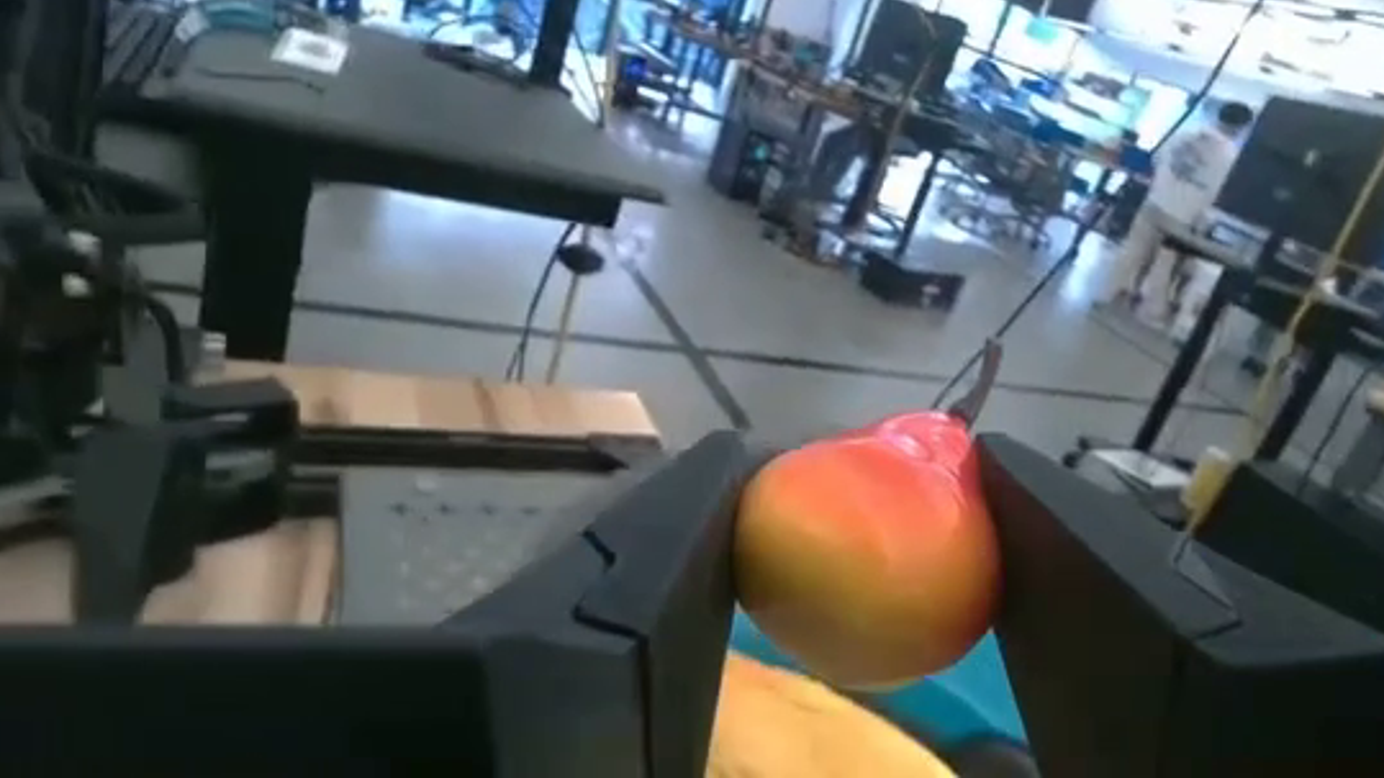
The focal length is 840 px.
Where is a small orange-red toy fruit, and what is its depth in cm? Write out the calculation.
Position in the image: (866, 545)
Endpoints: (738, 517), (989, 517)
Span in pixels = 989 - 738 = 251 px
Real span ≈ 2.8 cm
Depth = focal length * real span / span in pixels = 840 * 2.8 / 251 = 9.4 cm
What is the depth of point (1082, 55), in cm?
471.3
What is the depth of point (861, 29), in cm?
468.8
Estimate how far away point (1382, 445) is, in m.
2.245
